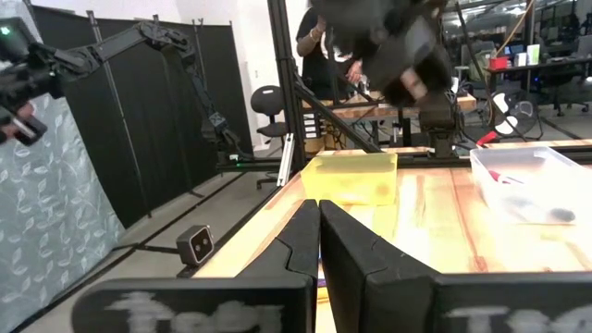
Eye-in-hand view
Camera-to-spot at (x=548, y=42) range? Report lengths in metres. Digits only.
3.454

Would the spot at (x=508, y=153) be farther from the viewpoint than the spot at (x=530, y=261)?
Yes

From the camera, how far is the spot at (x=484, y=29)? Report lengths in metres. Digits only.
3.472

